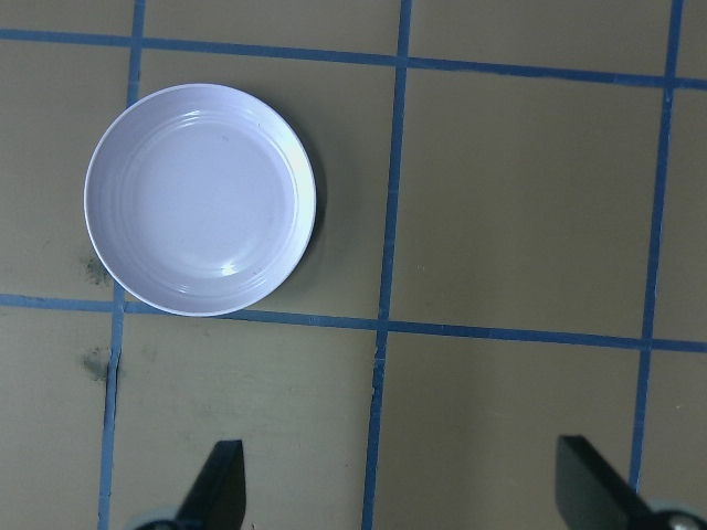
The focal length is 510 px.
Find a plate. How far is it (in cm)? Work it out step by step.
Pixel: (200, 199)
Endpoints: (84, 199), (315, 199)
Size in pixels = 315 − 84 = 231 px
True size ≈ 19.7 cm
Depth = focal length × true size / size in pixels = 510 × 19.7 / 231 = 43.5 cm
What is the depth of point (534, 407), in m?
0.462
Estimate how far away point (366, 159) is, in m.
0.459
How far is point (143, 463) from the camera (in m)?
0.462
